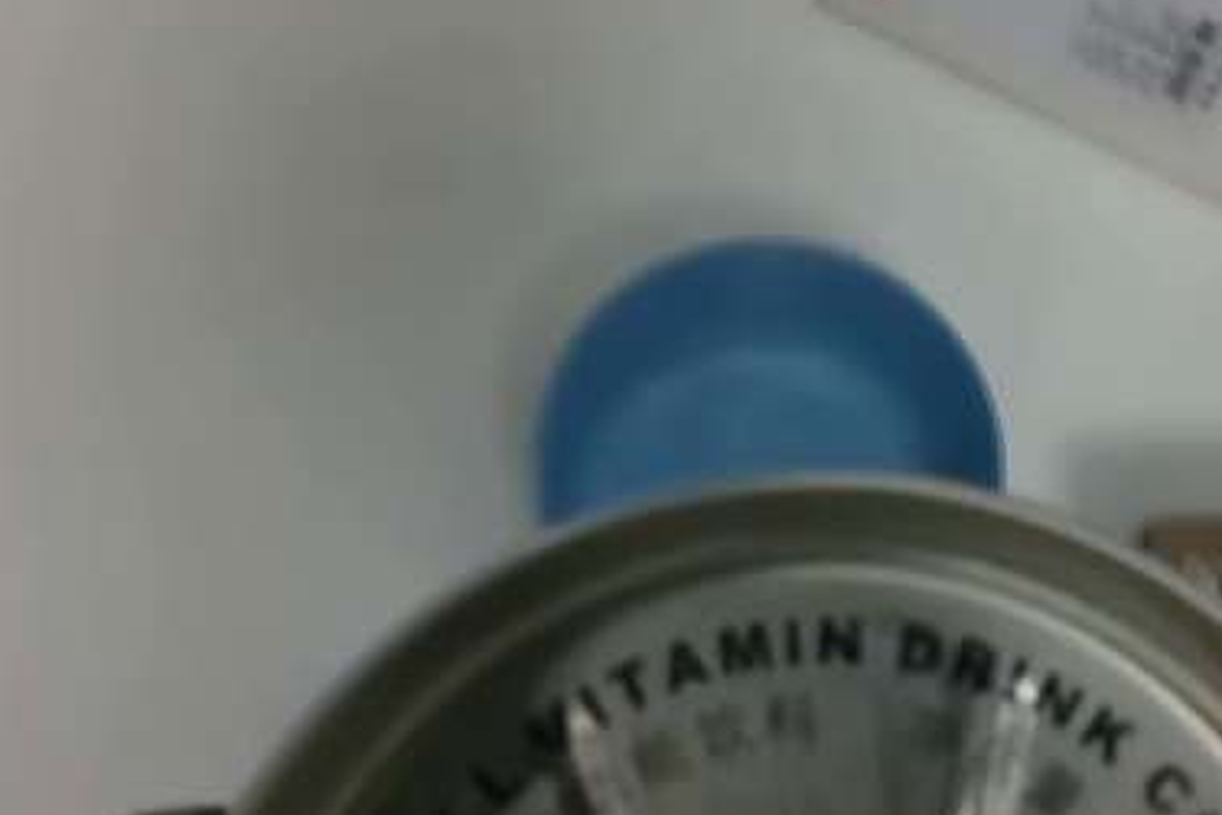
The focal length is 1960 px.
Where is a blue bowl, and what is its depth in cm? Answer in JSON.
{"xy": [751, 356], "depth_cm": 53.0}
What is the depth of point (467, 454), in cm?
52.2
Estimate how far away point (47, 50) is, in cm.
55.5
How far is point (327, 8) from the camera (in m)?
0.57
